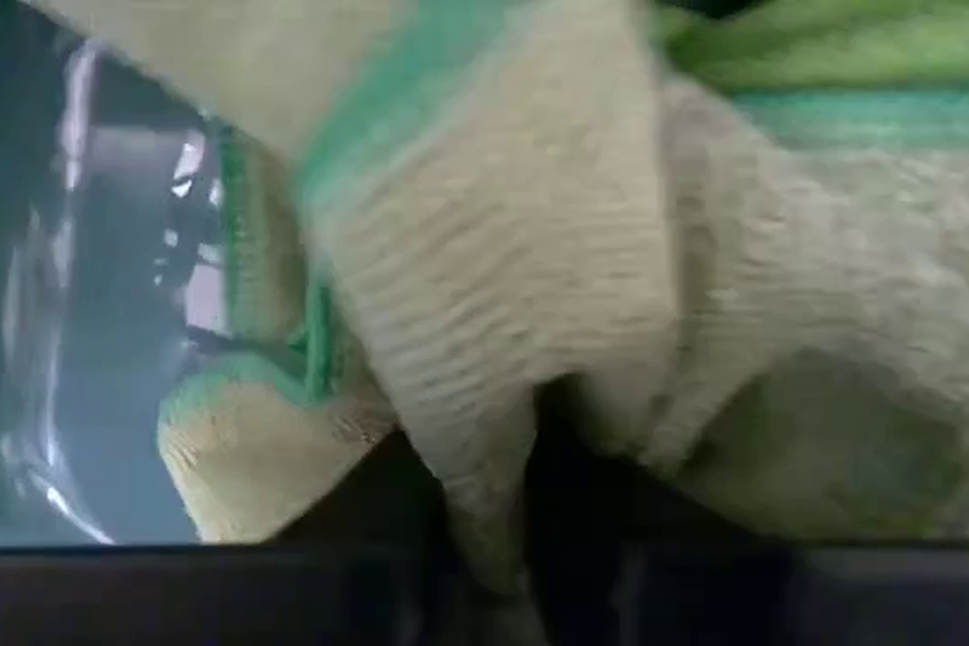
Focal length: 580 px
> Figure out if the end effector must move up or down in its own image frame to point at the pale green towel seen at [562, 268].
up
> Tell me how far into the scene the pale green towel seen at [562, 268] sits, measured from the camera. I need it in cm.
7.4 centimeters
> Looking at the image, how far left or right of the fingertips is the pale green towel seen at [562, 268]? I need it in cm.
right by 0.6 centimeters
